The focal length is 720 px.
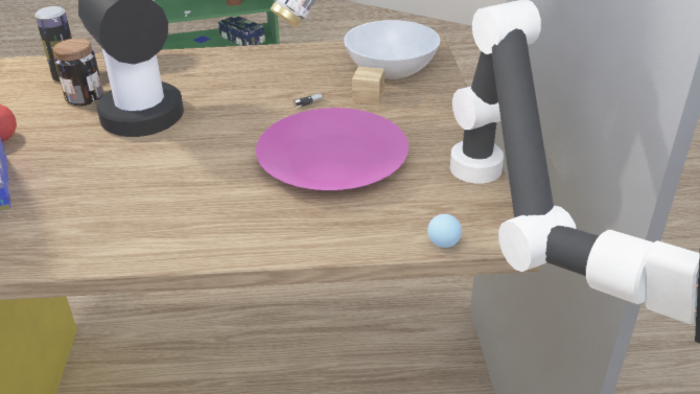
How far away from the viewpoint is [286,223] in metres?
0.977

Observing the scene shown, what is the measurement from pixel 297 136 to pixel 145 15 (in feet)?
0.975

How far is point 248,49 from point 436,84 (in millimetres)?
395

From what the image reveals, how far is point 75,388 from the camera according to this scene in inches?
68.65

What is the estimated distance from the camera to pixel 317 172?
106.6 cm

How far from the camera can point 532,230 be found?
0.771m

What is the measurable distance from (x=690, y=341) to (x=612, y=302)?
3.290 feet

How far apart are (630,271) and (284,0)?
2.544 feet

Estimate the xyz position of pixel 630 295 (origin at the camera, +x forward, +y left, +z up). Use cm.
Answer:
(71.4, -27.3, -9.6)

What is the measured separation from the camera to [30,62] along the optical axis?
4.587 ft

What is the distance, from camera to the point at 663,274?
0.692m

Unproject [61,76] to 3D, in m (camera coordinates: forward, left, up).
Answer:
(1.217, 0.502, 0.208)

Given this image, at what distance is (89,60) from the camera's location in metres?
1.212

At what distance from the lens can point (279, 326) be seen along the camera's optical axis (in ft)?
6.248

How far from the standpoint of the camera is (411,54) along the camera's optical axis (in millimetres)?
1367

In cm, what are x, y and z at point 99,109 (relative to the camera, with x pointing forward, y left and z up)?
(116.9, 41.6, 14.6)
